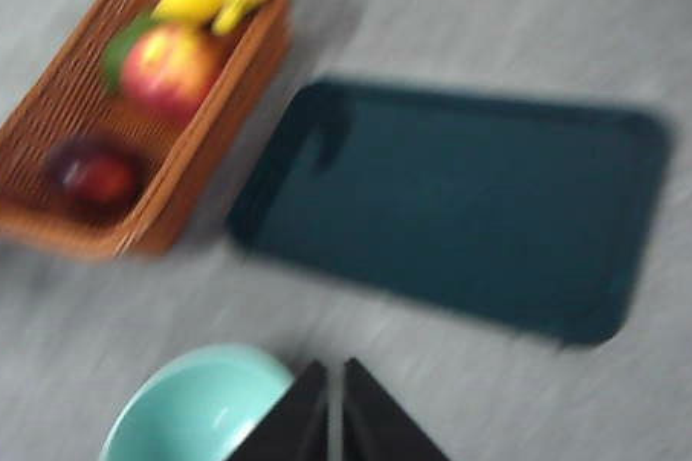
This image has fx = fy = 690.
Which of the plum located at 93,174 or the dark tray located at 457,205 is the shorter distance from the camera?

dark tray

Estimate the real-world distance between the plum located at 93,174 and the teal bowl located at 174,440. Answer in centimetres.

21

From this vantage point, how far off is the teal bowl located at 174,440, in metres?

0.39

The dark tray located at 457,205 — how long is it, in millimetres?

268

